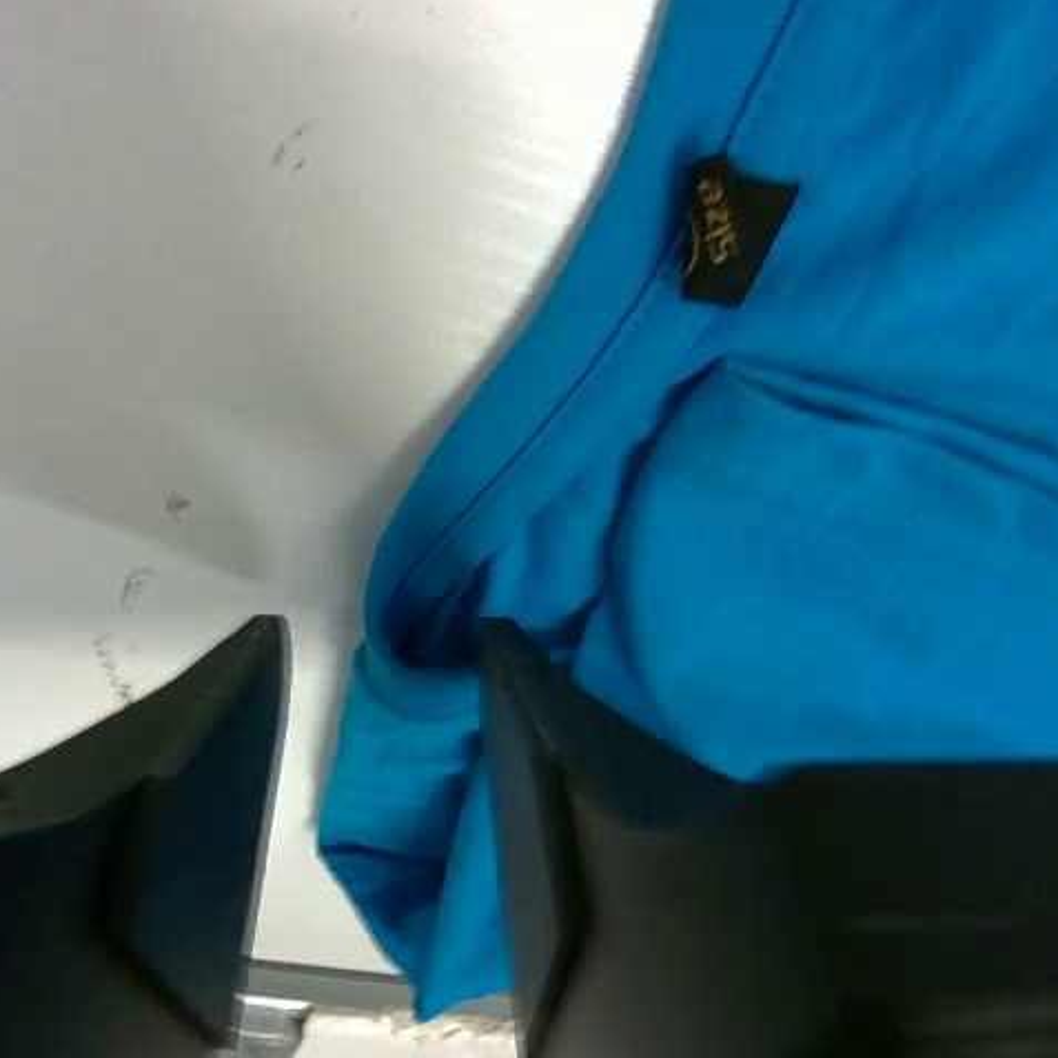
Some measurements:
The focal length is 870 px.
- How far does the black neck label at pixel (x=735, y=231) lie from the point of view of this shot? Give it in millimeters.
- 110mm
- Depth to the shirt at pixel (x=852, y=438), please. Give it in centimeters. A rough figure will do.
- 13cm
